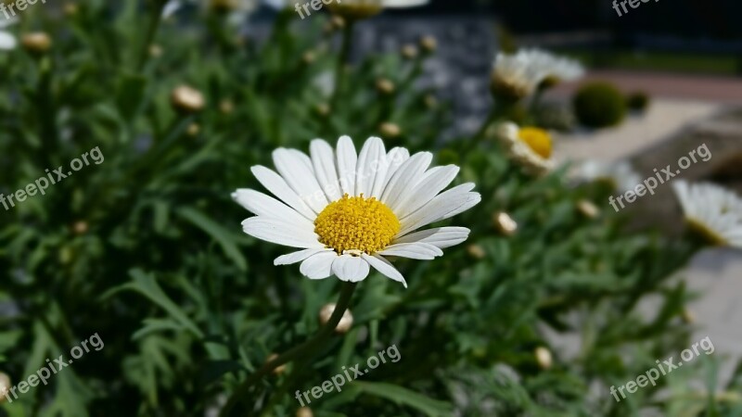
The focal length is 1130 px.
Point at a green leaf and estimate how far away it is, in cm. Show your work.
Location: (215, 234)
Edges: (185, 207), (247, 263)
Span in the image = sqrt((247 - 185)**2 + (263 - 207)**2) = 84 px
Physical span ~ 1.8 cm
Distance from the camera = focal length * physical span / span in the image = 1130 * 1.8 / 84 = 24.2 cm
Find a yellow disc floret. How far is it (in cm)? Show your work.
Location: (356, 224)
Edges: (314, 225), (399, 224)
Span in the image = sqrt((399 - 314)**2 + (225 - 224)**2) = 85 px
Physical span ~ 1.3 cm
Distance from the camera = focal length * physical span / span in the image = 1130 * 1.3 / 85 = 17.3 cm
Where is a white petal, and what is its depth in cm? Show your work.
Location: (269, 208)
Edges: (232, 193), (313, 226)
Span in the image = sqrt((313 - 232)**2 + (226 - 193)**2) = 87 px
Physical span ~ 1.4 cm
Distance from the camera = focal length * physical span / span in the image = 1130 * 1.4 / 87 = 18.2 cm
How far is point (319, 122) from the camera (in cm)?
28.9
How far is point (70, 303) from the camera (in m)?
0.25
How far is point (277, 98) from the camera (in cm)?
31.2
